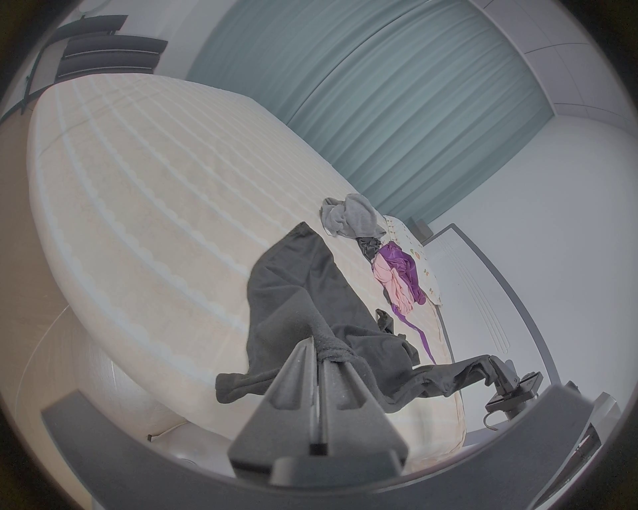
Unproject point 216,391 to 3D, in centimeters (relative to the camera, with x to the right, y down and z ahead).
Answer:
(-10.7, 14.3, 13.4)

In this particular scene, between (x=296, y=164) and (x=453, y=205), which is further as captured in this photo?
(x=453, y=205)

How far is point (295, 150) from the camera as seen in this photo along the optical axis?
2.724ft

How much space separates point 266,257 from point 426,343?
65.0cm

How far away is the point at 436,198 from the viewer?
147.6 cm

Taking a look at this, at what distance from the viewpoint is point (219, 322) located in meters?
0.186

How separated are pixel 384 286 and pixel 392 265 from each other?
0.263ft

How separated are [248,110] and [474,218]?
5.947 feet

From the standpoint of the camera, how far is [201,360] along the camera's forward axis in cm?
14.7

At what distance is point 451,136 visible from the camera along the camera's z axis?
43.42 inches

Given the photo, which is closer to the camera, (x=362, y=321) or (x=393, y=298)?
(x=362, y=321)

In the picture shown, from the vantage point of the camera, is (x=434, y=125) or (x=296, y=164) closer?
(x=296, y=164)

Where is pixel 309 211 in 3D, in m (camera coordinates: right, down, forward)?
(-0.028, -0.131, 0.510)

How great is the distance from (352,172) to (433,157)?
2.571 ft

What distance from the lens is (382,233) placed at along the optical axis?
678 mm

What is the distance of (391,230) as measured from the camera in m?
1.162

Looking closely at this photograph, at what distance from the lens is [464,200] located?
1.319 m

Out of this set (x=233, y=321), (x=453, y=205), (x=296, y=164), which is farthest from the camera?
(x=453, y=205)

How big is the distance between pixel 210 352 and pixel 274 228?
10.24 inches

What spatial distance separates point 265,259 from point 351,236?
1.282 feet

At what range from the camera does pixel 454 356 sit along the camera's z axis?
24.84 inches

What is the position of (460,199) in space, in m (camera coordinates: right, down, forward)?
(1.430, -0.563, 1.388)

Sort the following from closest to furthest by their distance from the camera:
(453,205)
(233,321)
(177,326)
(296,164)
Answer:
(177,326), (233,321), (296,164), (453,205)
